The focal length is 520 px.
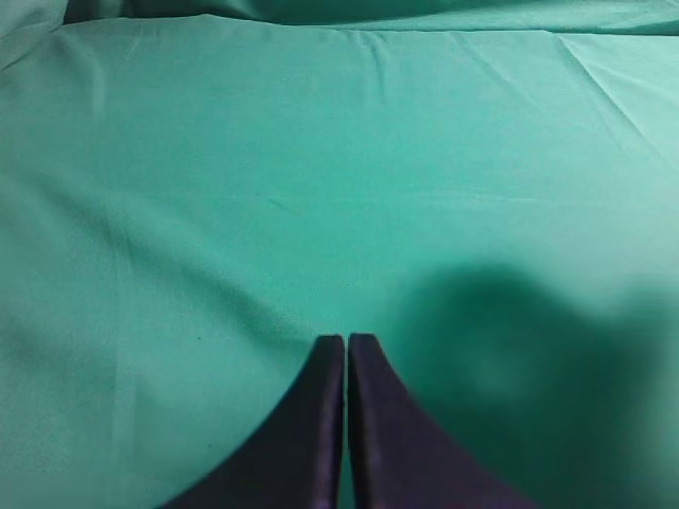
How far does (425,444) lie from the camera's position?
0.074 metres

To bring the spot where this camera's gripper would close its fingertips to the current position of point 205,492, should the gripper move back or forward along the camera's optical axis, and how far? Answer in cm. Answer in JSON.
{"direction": "back", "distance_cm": 5.8}

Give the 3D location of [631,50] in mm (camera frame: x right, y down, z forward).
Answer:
(297, -190, 536)

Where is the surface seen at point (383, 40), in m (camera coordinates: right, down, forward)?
(0.043, -0.194, 0.518)

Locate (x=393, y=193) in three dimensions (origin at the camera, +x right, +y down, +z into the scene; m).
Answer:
(0.036, -0.030, 0.353)

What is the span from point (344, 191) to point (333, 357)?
25.6 cm

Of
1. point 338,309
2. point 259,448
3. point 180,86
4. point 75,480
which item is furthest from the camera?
point 180,86

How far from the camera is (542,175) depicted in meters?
0.378

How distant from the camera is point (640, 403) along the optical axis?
25.3cm

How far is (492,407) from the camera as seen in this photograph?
249 millimetres

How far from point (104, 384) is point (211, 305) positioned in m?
0.061

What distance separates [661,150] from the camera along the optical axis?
1.354ft

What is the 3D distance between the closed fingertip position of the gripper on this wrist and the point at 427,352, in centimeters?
15.4

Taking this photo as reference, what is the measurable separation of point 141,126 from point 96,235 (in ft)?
0.385

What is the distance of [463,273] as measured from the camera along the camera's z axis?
30.4cm

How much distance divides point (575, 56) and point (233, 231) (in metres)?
0.399

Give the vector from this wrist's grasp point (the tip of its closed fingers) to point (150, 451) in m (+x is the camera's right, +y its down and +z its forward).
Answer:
(-0.084, 0.061, 0.107)

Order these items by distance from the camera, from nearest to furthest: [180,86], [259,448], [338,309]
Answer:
[259,448] → [338,309] → [180,86]

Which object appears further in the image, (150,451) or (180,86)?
(180,86)

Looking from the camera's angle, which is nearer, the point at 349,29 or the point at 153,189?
the point at 153,189

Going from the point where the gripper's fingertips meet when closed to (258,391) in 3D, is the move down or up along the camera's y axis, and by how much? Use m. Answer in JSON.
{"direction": "down", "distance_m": 0.041}

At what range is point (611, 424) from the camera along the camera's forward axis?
0.245 metres

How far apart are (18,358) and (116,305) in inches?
1.92

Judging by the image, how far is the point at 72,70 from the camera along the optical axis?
444 mm

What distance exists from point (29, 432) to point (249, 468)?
210mm

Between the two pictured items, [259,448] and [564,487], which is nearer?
[259,448]

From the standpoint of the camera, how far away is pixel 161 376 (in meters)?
0.250
